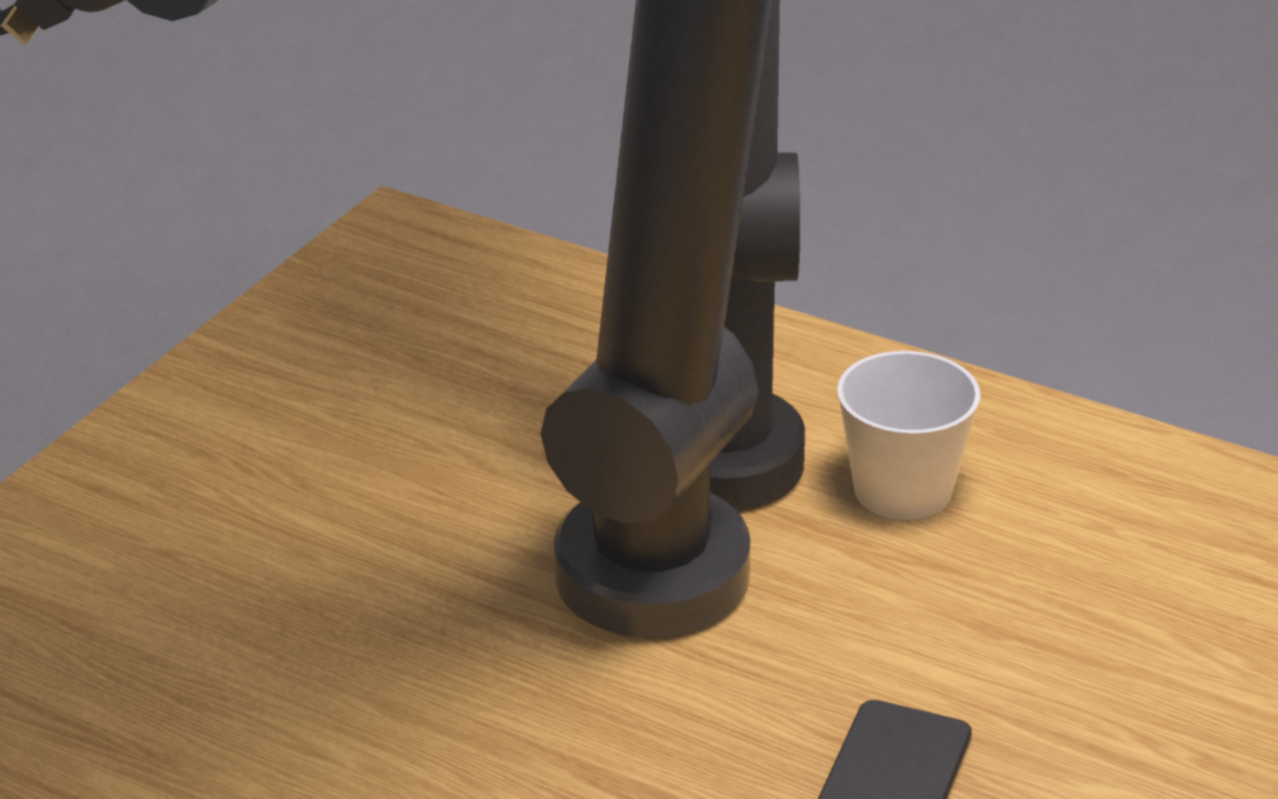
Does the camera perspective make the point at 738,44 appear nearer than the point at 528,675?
Yes

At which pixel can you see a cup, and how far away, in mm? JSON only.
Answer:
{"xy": [906, 457], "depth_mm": 1678}

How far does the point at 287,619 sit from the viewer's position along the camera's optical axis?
64.75 inches

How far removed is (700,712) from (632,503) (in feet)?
0.43

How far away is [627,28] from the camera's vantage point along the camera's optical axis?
3866 millimetres

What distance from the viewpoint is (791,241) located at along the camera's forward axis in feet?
5.31

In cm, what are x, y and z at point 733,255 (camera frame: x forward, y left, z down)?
(151.5, -5.4, -8.3)

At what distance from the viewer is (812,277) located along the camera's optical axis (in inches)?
130.25

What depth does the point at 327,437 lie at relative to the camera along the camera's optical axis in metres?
1.80

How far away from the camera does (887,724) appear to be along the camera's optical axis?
5.075 ft

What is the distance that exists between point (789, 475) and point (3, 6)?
99.96 inches

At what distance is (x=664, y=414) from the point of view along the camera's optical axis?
5.042 feet

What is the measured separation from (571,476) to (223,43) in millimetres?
2396

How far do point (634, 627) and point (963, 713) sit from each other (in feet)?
0.68

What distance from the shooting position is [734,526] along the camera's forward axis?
5.444 feet

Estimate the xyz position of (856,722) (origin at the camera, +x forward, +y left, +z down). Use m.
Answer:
(1.549, -0.128, 0.191)

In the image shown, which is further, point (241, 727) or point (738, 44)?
point (241, 727)

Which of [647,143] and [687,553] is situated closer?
[647,143]
